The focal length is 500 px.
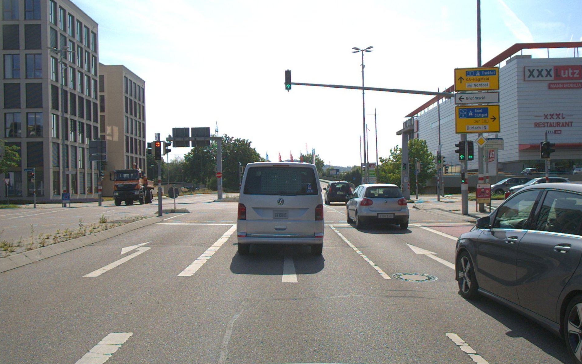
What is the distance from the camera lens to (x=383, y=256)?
1055cm

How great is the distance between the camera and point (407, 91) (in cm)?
2264

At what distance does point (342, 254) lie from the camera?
10845 millimetres

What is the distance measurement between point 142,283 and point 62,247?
4.31m

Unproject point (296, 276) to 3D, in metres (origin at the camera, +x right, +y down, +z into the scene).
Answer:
(0.09, 1.49, 8.22)

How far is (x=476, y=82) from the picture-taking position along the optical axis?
22346 millimetres

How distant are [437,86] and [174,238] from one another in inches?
580

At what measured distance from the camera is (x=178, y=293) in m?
6.99

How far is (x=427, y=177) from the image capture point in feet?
226

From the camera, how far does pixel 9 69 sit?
208ft

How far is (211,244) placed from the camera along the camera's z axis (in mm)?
12378

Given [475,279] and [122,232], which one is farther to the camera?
[122,232]

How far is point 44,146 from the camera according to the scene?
6284 cm

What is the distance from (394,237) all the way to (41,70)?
61.7m

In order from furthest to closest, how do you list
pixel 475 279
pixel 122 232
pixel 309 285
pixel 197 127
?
pixel 197 127, pixel 122 232, pixel 309 285, pixel 475 279

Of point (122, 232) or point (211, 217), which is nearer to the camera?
point (122, 232)

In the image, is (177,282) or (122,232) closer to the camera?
(177,282)

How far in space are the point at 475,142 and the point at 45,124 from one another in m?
56.6

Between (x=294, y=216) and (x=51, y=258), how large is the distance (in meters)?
4.91

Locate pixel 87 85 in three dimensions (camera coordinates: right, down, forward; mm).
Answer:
(-31135, -14106, 76389)

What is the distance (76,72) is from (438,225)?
6663 cm

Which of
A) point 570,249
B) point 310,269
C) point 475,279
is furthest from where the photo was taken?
point 310,269

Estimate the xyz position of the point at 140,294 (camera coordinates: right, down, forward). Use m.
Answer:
(-2.07, 1.48, 6.87)
